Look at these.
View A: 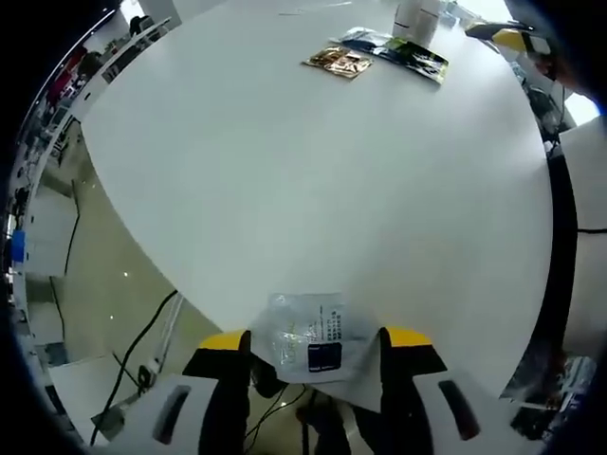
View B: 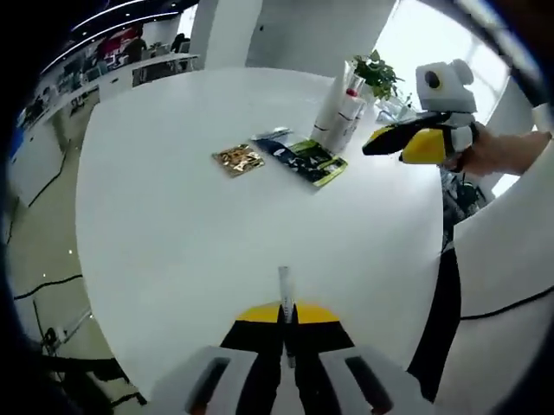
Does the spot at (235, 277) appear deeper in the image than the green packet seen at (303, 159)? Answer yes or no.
no

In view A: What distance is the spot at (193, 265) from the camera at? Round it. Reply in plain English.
Relative to the camera, the spot at (193, 265) sits at a depth of 0.13m.

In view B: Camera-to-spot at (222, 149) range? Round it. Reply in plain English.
The z-distance from the camera to the spot at (222, 149) is 0.27m.

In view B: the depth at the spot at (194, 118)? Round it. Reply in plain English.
The camera sees the spot at (194, 118) at a depth of 0.31m.

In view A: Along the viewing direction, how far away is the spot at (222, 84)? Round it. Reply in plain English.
From where the picture was taken, the spot at (222, 84) is about 0.16m away.

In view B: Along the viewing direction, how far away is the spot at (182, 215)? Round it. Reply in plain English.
The spot at (182, 215) has a depth from the camera of 0.19m.

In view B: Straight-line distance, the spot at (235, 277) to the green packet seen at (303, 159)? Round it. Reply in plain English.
The 3D distance between the spot at (235, 277) and the green packet seen at (303, 159) comes to 0.22m.

